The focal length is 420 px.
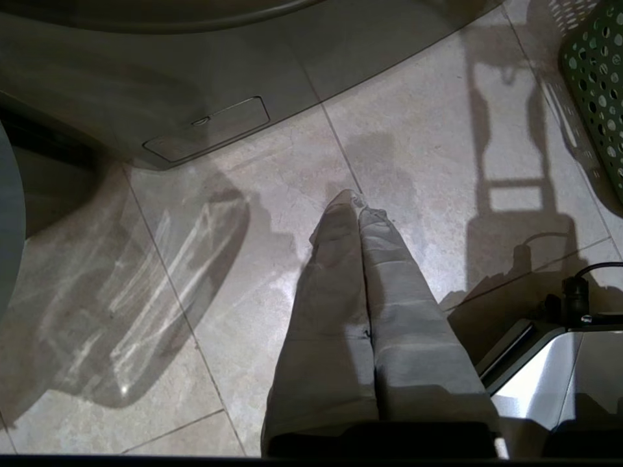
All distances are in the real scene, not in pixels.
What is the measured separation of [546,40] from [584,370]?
54.5 centimetres

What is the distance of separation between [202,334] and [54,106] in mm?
411

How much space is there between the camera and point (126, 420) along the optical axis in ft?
2.260

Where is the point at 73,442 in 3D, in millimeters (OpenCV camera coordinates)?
(-390, 343, 691)

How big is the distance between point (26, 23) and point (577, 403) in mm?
581

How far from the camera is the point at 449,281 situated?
0.680 metres

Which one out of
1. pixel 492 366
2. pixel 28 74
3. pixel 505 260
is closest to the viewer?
pixel 28 74

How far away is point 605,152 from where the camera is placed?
0.646m

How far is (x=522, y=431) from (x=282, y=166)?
491 millimetres

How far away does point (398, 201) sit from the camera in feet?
2.257

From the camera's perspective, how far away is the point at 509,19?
695 mm

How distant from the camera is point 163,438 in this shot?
2.251ft

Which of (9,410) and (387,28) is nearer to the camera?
(387,28)

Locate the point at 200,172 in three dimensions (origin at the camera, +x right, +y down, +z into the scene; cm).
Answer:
(-18.2, -10.0, 69.9)

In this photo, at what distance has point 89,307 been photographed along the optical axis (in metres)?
0.697

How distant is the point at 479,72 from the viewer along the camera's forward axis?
69.3 centimetres

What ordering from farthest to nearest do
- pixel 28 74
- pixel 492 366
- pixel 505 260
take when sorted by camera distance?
pixel 505 260, pixel 492 366, pixel 28 74

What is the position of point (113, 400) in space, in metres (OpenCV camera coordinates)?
(-0.323, 0.274, 0.690)

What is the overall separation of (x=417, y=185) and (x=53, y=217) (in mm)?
584

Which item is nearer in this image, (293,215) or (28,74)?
(28,74)

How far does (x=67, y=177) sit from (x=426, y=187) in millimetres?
544

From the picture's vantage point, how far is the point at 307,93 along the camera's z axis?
617 mm

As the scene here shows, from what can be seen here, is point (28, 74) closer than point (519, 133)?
Yes
